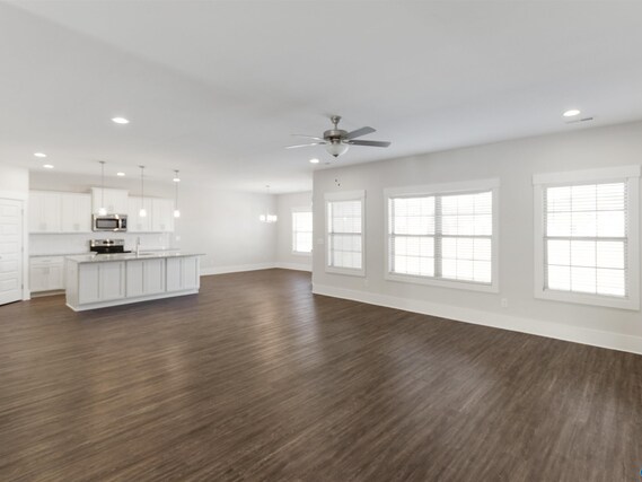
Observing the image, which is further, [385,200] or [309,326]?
[385,200]

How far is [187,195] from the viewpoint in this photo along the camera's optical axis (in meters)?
10.2

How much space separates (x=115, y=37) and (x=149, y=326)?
13.5 ft

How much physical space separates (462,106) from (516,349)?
9.90 ft

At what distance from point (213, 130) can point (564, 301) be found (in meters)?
5.32

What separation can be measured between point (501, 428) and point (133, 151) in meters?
6.33

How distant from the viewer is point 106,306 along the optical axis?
6.42 meters

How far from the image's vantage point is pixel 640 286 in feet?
12.9

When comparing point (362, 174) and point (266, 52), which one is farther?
point (362, 174)

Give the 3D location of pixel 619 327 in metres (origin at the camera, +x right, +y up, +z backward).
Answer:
(3.75, -1.09, -4.05)

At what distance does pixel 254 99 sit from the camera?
11.1ft

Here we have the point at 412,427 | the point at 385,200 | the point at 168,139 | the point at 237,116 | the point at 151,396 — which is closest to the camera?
the point at 412,427

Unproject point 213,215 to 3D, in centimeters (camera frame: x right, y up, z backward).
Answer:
(-352, 86, -1084)

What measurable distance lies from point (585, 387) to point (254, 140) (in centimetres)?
492

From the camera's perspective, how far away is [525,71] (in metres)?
2.77

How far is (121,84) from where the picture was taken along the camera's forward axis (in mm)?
3055

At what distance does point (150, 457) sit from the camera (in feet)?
7.03

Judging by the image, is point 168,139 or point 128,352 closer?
point 128,352

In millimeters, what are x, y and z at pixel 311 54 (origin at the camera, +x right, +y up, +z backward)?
(-67, 1428, -2513)

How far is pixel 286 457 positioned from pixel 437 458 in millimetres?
991

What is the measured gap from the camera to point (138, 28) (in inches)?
86.3

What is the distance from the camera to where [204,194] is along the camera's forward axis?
10.6 meters

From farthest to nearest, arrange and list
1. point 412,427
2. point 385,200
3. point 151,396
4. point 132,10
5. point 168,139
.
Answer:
point 385,200 > point 168,139 > point 151,396 > point 412,427 > point 132,10
